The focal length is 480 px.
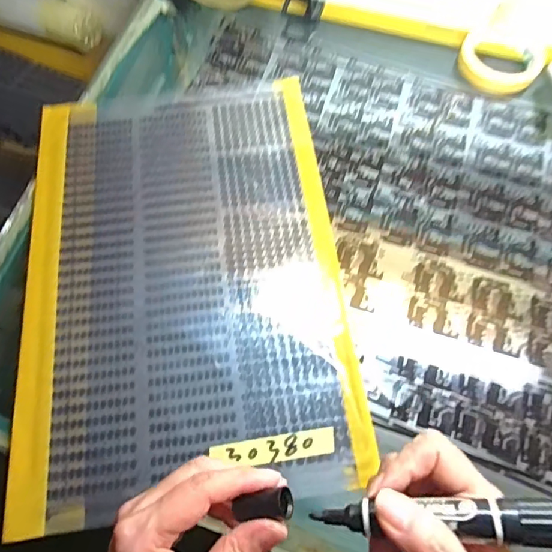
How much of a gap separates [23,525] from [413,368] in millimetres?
373

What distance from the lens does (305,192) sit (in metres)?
0.539

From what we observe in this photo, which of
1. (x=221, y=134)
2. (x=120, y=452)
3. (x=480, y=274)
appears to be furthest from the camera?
(x=221, y=134)

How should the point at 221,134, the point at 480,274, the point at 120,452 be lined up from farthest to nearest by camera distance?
the point at 221,134
the point at 480,274
the point at 120,452

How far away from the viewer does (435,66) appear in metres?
0.644

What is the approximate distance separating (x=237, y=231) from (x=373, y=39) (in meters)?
0.407

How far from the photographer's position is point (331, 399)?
1.537 feet

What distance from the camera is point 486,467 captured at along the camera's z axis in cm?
45.7

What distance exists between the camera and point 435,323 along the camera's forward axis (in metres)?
0.497

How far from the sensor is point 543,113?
58.5cm

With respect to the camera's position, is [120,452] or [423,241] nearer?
[120,452]

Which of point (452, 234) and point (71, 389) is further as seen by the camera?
point (452, 234)

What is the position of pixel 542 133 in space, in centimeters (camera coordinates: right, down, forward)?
(32.2, -17.4, 57.6)

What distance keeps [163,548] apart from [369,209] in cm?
38.2

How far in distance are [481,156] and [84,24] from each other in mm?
740

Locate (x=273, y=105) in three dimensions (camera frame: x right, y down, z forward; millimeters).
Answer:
(-3, -215, 583)

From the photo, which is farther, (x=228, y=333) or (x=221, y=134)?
(x=221, y=134)

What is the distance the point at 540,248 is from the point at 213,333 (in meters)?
0.358

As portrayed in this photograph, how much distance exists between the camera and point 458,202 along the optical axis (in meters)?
0.542

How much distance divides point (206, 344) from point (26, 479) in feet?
0.634

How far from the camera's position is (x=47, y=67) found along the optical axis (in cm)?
89.2

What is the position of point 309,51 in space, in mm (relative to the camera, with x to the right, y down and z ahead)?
(45, -302, 617)

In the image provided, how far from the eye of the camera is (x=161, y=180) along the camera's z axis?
21.41 inches
